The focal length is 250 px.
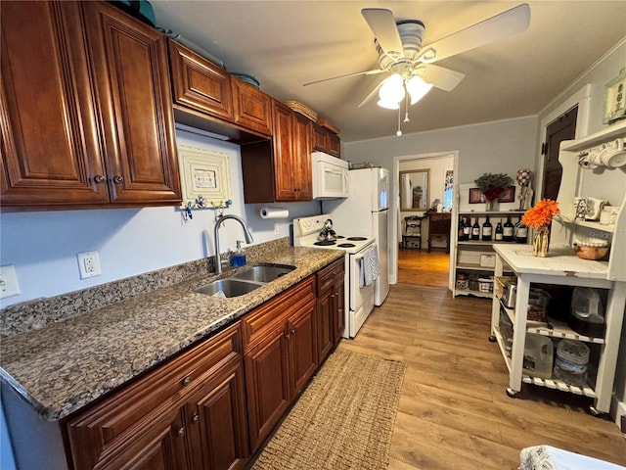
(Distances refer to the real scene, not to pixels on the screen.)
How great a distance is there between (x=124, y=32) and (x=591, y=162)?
2693 mm

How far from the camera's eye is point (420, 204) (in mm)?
6414

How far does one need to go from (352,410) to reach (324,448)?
1.06ft

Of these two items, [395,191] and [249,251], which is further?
[395,191]

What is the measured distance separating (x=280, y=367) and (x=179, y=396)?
2.22 feet

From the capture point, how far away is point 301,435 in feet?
4.89

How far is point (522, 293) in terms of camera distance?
1578 millimetres

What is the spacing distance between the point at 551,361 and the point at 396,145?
2.97 m

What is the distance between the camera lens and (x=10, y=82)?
74cm

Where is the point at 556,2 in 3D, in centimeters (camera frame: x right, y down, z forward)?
(117, -112, 119)

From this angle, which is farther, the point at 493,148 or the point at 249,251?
the point at 493,148

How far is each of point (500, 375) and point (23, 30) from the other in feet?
10.2

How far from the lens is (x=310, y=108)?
8.13ft

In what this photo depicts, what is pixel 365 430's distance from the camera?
1.50 m

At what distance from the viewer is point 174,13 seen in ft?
3.91

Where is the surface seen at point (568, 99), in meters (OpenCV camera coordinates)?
(2.21, -1.17, 2.14)

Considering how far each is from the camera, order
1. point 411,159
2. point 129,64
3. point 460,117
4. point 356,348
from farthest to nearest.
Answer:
point 411,159 > point 460,117 > point 356,348 > point 129,64

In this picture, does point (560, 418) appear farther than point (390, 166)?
No

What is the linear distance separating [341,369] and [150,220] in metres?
1.79

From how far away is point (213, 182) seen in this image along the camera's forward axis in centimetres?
181

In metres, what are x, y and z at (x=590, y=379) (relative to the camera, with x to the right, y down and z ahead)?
(1.87, 0.97, 1.67)

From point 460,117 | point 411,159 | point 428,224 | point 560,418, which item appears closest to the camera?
point 560,418

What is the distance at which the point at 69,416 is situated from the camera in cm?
64
